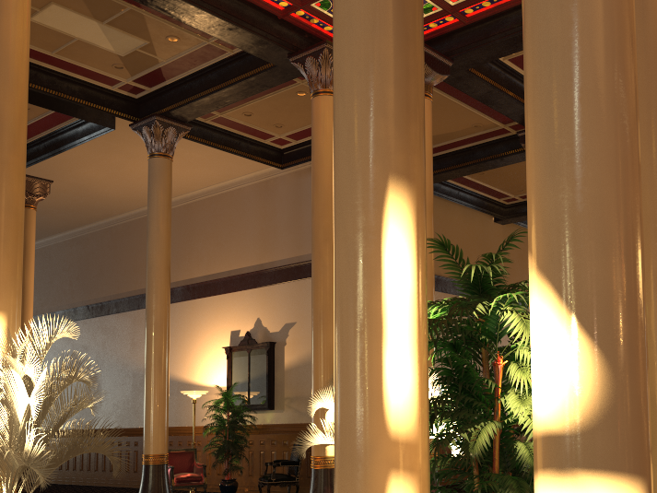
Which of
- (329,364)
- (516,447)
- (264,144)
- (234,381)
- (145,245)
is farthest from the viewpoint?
(145,245)

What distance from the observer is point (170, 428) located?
56.2 ft

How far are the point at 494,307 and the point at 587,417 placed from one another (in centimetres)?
106

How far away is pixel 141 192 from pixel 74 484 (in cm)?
734

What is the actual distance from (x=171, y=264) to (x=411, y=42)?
1537 centimetres

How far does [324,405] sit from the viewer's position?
9.23 m

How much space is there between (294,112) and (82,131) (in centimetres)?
342

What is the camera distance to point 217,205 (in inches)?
676

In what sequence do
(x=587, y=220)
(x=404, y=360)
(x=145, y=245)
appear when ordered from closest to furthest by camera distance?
1. (x=587, y=220)
2. (x=404, y=360)
3. (x=145, y=245)

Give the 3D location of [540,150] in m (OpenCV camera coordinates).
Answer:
(0.64, -0.29, 2.45)

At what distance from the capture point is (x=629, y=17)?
250 cm

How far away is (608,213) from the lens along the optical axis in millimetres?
2313

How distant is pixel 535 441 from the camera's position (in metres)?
2.33

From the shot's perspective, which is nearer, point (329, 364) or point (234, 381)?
point (329, 364)

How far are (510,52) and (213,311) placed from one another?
8.75m

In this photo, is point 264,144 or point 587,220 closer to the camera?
point 587,220

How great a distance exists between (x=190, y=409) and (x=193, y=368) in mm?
871

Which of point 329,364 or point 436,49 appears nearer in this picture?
point 329,364

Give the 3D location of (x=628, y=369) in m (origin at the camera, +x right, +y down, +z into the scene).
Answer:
(0.87, 0.35, 2.22)

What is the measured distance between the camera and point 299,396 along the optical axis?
48.1 ft

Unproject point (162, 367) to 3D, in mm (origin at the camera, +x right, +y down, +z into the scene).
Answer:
(-2397, 1776, 11849)

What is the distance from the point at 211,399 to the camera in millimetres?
16368

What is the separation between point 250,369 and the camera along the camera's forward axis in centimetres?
1560
